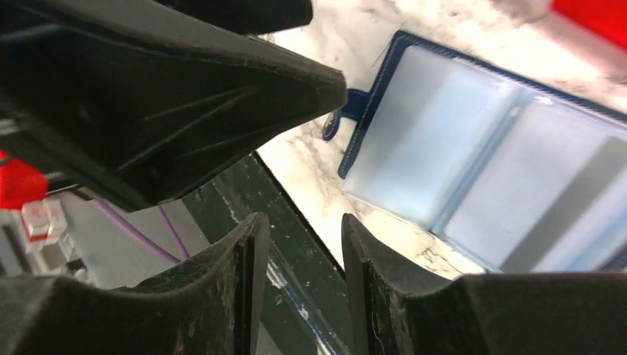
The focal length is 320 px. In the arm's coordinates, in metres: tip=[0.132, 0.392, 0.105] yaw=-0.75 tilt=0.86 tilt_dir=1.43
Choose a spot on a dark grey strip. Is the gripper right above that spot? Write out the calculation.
Dark grey strip: at (595, 177)
Going straight down, the gripper lands at: (375, 186)
Error right in the image ≈ 0.112 m
Error up in the image ≈ 0.016 m
Image right, in the arm's axes = (cos(yaw), sin(yaw)) = (cos(-0.75), sin(-0.75)) = (0.732, -0.682)
Image up, in the arm's axes = (-sin(yaw), cos(yaw)) = (0.682, 0.732)
Move = error right × image right + error up × image up = 0.112 × (0.732, -0.682) + 0.016 × (0.682, 0.732) = (0.093, -0.065) m
Target = tip + move = (0.132, 0.392) + (0.093, -0.065) = (0.225, 0.327) m
Length of the move = √(0.093² + (-0.065)²) = 0.113 m
Lined up (within 0.02 m)? 0.113 ≥ 0.02, so no
